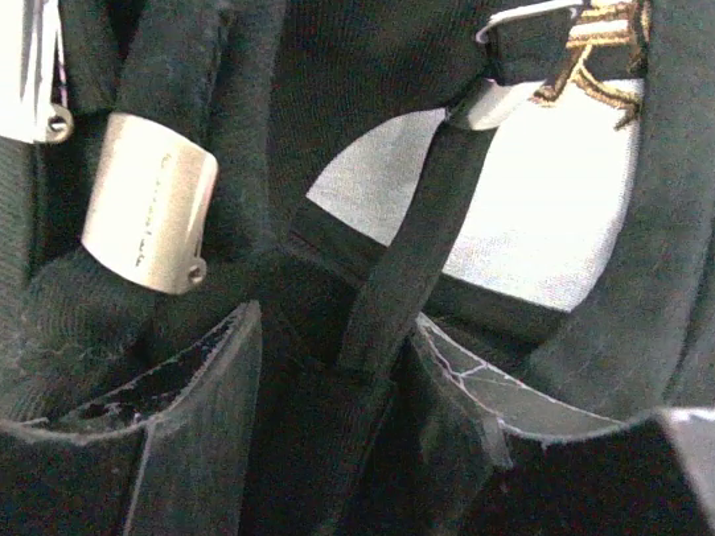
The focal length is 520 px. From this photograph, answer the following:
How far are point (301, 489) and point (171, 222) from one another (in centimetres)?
7.2

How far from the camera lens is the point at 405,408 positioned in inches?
4.67

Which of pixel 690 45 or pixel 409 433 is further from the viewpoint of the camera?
pixel 690 45

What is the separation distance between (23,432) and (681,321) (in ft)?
0.520

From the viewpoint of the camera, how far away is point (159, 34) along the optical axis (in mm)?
89

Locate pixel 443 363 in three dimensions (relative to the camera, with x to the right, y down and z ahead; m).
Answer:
(0.017, 0.019, 0.101)

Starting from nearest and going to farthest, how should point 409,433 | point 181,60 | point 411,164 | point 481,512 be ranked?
point 481,512
point 181,60
point 409,433
point 411,164

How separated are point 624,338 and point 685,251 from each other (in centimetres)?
2.9

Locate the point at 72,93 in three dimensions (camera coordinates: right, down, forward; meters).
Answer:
(-0.052, -0.032, 0.092)

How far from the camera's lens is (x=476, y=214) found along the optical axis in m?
0.151

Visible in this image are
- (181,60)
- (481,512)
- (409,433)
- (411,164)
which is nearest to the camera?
(481,512)

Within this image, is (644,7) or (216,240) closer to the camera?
(216,240)

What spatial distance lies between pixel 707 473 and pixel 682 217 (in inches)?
5.14

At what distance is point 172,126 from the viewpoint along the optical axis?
0.088 m

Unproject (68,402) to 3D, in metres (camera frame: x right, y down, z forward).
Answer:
(-0.054, 0.025, 0.092)

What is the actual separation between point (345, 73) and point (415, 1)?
2.1 cm

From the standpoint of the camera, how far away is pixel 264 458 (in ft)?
0.418

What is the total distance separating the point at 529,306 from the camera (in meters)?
0.147

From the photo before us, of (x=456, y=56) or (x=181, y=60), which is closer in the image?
(x=181, y=60)

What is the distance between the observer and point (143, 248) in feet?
0.299

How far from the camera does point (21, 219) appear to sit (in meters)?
0.093

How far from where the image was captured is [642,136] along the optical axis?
14.4cm
